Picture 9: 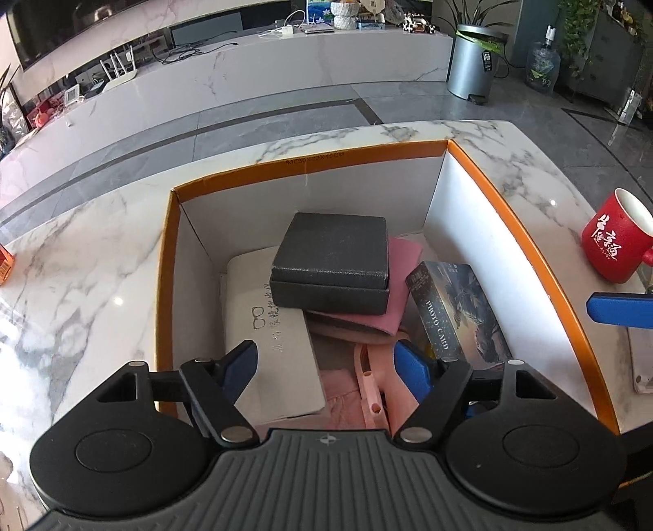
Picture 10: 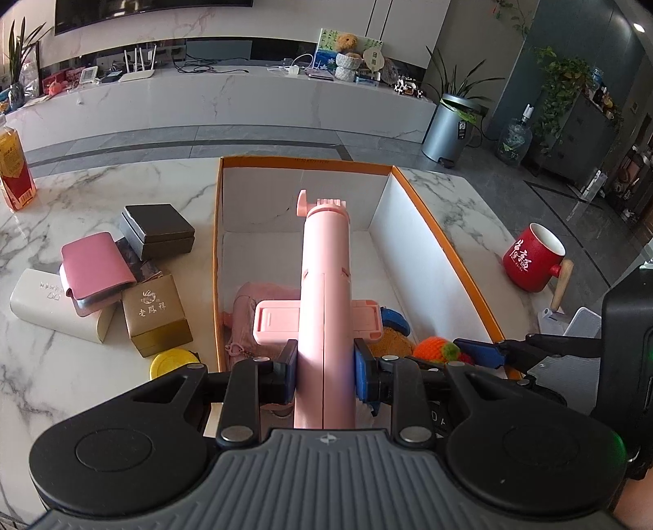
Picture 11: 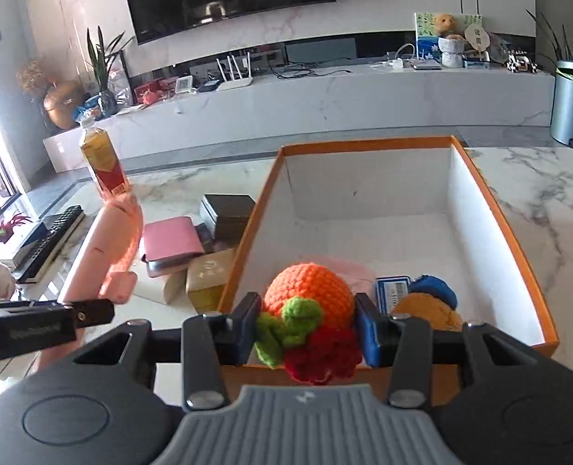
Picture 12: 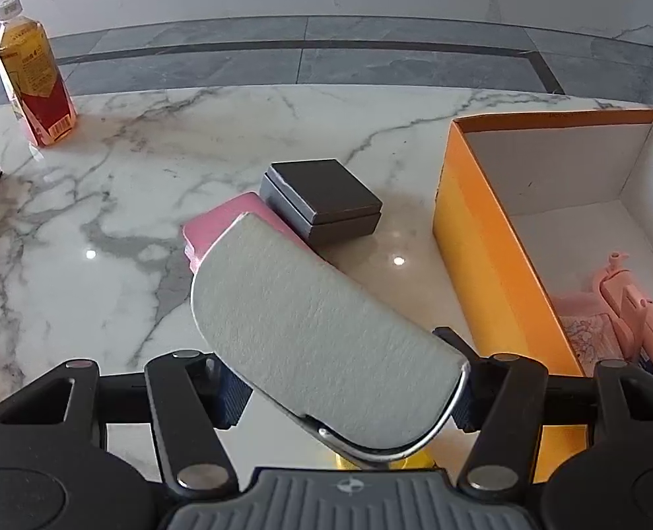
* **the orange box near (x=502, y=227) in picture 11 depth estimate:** 23.0 centimetres
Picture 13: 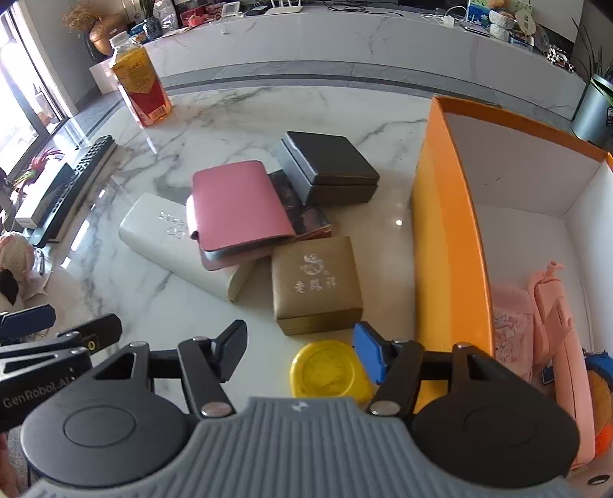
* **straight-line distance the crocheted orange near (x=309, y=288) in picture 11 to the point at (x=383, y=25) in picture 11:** 186.2 centimetres
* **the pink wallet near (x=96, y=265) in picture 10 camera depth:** 24.8 centimetres
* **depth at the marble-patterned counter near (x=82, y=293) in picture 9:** 27.0 centimetres
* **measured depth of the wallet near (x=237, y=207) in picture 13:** 21.9 centimetres
